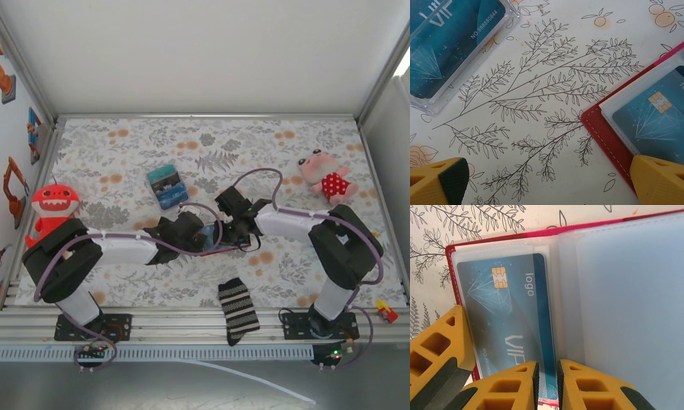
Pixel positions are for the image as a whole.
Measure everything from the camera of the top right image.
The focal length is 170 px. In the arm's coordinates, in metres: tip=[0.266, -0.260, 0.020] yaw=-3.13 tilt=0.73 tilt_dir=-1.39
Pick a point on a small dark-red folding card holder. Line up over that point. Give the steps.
Small dark-red folding card holder: at (600, 130)
Where the gripper would land: (551, 163)
Gap right in the image ≈ 0.031 m
Gap up in the image ≈ 0.019 m
Image right, in the arm's axes = (cos(yaw), sin(yaw)) = (cos(-3.13), sin(-3.13)) = (-1.000, -0.012)
Image up, in the arm's axes = (-sin(yaw), cos(yaw)) = (0.012, -1.000)
Move = gap right × image right + gap up × image up = 0.031 × (-1.000, -0.012) + 0.019 × (0.012, -1.000) = (-0.031, -0.019) m
Goal = tip + move = (0.266, -0.260) + (-0.031, -0.019) = (0.235, -0.279) m
Distance to move = √((-0.031)² + (-0.019)²) = 0.036 m
Lined up to begin with (within 0.02 m)? 0.036 ≥ 0.02, so no
